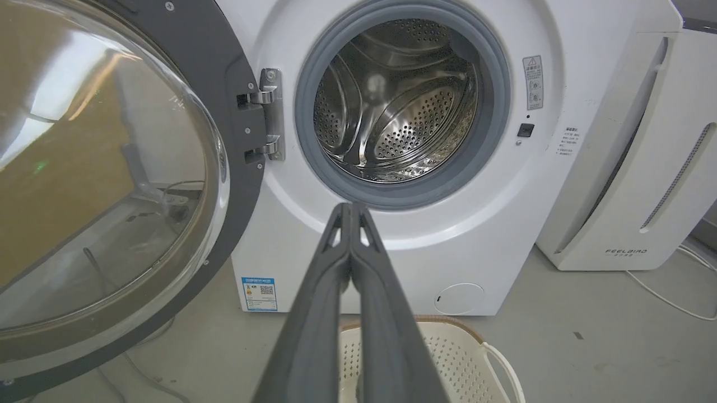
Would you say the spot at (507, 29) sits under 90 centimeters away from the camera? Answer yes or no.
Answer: Yes.
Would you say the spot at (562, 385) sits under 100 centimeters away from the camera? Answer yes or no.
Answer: Yes.
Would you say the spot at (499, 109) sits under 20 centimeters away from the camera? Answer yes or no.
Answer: No.
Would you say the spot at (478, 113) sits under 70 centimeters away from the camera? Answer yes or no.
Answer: Yes.
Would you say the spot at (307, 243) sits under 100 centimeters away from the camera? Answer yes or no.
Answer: Yes.
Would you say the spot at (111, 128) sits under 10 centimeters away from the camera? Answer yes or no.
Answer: No.
